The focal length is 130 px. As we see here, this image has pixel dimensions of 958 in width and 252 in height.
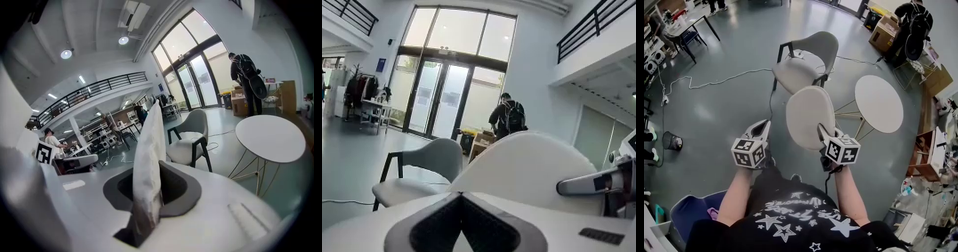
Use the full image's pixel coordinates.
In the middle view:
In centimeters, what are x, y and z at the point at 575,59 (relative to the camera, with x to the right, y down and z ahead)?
(194.4, -129.4, 230.2)

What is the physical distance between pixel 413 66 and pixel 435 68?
0.74 meters

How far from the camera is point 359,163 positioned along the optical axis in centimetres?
137.9

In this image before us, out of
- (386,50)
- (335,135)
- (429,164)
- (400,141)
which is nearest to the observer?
(429,164)

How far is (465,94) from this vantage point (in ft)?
12.19

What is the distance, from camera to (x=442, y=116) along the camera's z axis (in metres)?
3.77

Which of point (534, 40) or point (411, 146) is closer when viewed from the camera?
point (411, 146)

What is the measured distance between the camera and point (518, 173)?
0.24 metres

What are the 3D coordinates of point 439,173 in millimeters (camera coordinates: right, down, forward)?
(-276, 342, 905)

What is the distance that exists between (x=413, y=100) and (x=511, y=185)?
4114mm

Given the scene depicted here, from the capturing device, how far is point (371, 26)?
10.347ft

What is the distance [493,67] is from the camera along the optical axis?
3.68 m

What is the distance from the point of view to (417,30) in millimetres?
3681

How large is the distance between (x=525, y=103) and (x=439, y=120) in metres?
2.42

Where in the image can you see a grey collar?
(531, 247)

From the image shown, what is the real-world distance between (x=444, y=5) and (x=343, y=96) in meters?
4.42

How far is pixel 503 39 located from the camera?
12.007ft

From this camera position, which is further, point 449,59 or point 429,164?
point 449,59
